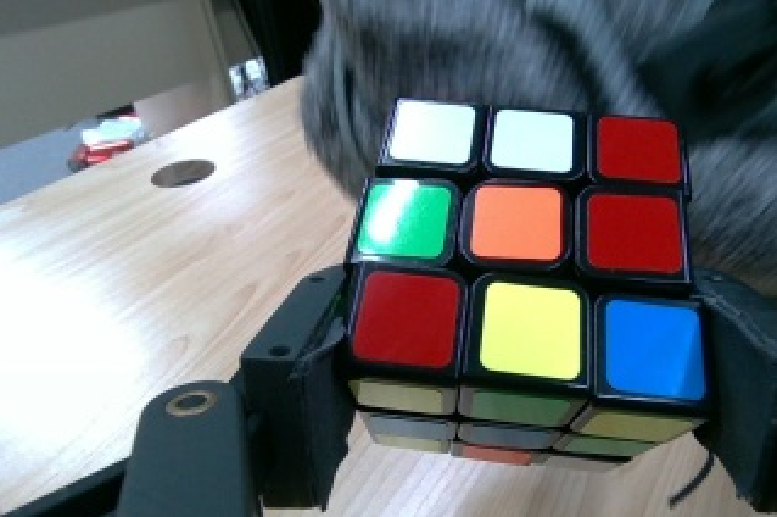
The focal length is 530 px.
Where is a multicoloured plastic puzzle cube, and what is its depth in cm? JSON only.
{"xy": [527, 345], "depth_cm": 8.0}
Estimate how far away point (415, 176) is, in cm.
9.5
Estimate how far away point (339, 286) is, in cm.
9.1
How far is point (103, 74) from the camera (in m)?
1.465
